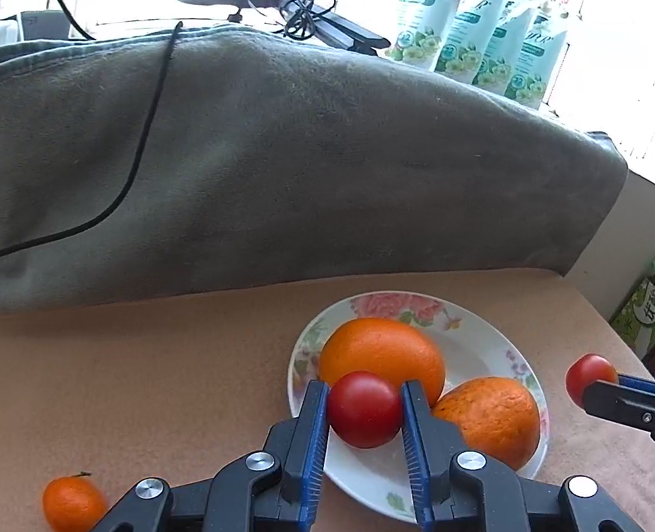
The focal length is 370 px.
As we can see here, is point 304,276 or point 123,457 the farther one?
point 304,276

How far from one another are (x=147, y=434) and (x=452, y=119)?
29.1 cm

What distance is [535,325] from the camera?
0.327m

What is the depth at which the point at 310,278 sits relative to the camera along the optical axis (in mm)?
299

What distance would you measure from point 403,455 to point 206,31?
28.6 cm

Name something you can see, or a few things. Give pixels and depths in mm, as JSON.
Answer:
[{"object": "grey blanket-covered backrest", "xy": [253, 150], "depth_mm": 206}, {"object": "red tomato", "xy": [365, 409], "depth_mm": 101}, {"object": "floral white plate", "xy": [484, 342], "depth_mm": 265}]

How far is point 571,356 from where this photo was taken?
0.301m

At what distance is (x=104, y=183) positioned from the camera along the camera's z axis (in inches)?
7.54

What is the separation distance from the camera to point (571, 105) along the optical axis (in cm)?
116.4

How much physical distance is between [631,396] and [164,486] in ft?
0.633

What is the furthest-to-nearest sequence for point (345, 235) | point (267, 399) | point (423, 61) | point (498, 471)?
point (423, 61), point (345, 235), point (267, 399), point (498, 471)

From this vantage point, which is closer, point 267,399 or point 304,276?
point 267,399

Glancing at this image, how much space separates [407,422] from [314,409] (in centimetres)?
2.7

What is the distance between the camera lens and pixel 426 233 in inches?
12.23

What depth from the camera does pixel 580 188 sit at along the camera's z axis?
330 mm

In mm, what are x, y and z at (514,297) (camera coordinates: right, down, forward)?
(198, 31, 355)

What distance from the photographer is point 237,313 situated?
0.268 metres

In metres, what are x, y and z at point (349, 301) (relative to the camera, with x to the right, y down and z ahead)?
(0.016, 0.026, 0.267)
